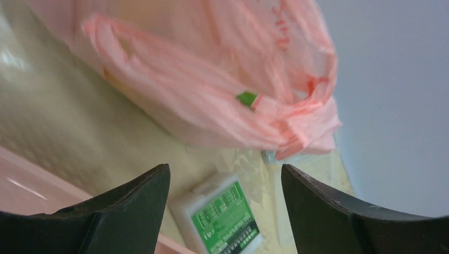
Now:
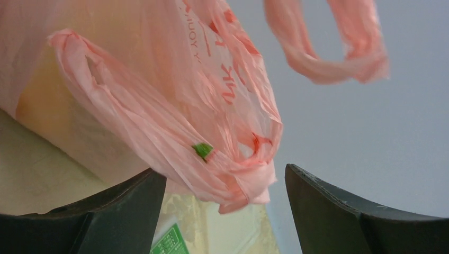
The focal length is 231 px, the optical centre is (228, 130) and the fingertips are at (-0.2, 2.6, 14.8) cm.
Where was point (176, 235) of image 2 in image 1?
[237, 192]
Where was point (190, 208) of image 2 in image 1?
[257, 171]
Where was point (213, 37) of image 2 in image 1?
out of view
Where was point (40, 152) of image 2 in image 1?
[123, 111]
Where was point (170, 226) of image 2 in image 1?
[231, 183]
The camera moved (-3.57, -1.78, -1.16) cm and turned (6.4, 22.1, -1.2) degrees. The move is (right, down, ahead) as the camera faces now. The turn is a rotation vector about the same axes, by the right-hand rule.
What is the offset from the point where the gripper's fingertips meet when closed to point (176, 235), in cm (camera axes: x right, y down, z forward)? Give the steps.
Match in image 1: (237, 192)
Lens distortion: small
Corrected for the turn = (237, 192) rotated by (-6.4, -22.1, 1.2) degrees = (141, 225)
Shift in x = 141 − 176 = -35 px
Pixels from centre = 141 − 228 = -87 px
Depth = (focal length × move right − pixels from centre × move ahead) ÷ shift = (231 × (-3.57) − (-87) × (-1.16)) ÷ (-35) = (-824.67 − 100.92) ÷ (-35) = -925.59 ÷ (-35) = 26.4 cm
Right of the camera ≈ -6.1 cm
Down from the camera ≈ 12.2 cm
From the fingertips = (right, down, depth) − fingertips = (-6.1, 12.2, 26.4) − (-0.2, 2.6, 14.8) = (-5.9, 9.6, 11.6) cm
Between the fingers? no
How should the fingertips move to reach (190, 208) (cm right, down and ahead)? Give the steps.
Match in image 1: (257, 171)
Lens distortion: small
Corrected for the turn = (257, 171) rotated by (-6.4, -22.1, 1.2) degrees = (165, 200)
Shift in x = 165 − 190 = -25 px
Pixels from centre = 165 − 228 = -63 px
Depth = (focal length × move right − pixels from centre × move ahead) ÷ shift = (231 × (-3.57) − (-63) × (-1.16)) ÷ (-25) = (-824.67 − 73.08) ÷ (-25) = -897.75 ÷ (-25) = 35.9 cm
Right of the camera = (x − centre x) × depth ÷ focal length = (190 − 228) × 35.9 ÷ 231 = -5.9 cm
Down from the camera = (y − centre y) × depth ÷ focal length = (208 − 130) × 35.9 ÷ 231 = 12.1 cm
From the fingertips = (right, down, depth) − fingertips = (-5.9, 12.1, 35.9) − (-0.2, 2.6, 14.8) = (-5.7, 9.5, 21.1) cm
Between the fingers? no
